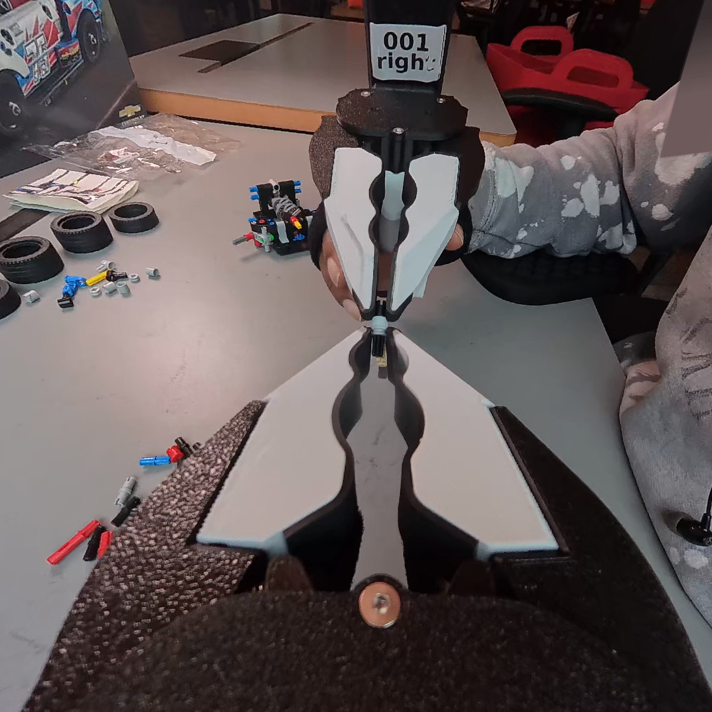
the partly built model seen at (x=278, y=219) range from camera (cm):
39.9
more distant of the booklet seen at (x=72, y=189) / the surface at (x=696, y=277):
booklet seen at (x=72, y=189)
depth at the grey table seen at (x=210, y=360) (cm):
28.5
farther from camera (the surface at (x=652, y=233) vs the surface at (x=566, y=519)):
surface at (x=652, y=233)
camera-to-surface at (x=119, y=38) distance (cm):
56.0
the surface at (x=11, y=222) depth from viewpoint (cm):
41.3
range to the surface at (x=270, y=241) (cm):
37.9
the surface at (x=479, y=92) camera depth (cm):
77.6
